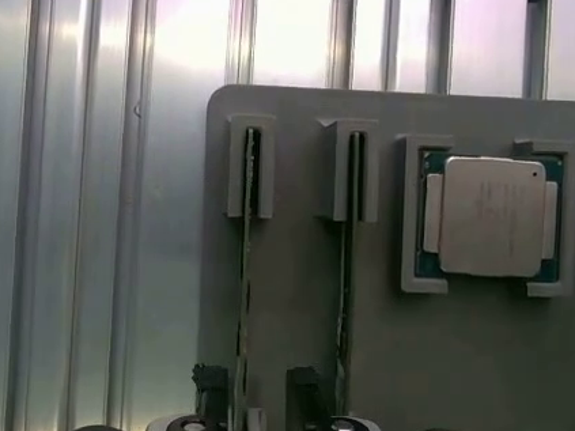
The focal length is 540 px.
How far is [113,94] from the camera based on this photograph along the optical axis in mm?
203

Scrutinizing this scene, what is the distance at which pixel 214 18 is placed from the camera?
0.206m

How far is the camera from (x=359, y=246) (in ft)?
0.689

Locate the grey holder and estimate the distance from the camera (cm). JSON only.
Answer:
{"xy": [451, 366], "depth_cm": 21.8}

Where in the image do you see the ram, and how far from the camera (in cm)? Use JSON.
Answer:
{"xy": [245, 259], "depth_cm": 18.8}

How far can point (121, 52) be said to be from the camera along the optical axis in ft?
0.665

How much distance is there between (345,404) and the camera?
208mm

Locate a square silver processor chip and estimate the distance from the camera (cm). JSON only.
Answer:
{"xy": [490, 215], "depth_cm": 20.2}

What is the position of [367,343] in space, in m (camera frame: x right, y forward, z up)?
(0.030, 0.213, -0.049)

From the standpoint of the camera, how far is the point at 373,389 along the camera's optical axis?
214mm

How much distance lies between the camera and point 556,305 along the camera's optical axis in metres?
0.222

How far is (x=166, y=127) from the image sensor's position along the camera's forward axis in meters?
0.205

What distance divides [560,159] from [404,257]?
70 mm

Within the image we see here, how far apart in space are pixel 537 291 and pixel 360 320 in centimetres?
6.5

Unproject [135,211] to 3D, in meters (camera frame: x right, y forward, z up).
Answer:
(-0.060, 0.206, 0.002)

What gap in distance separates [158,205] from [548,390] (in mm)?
169

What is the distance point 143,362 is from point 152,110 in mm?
98
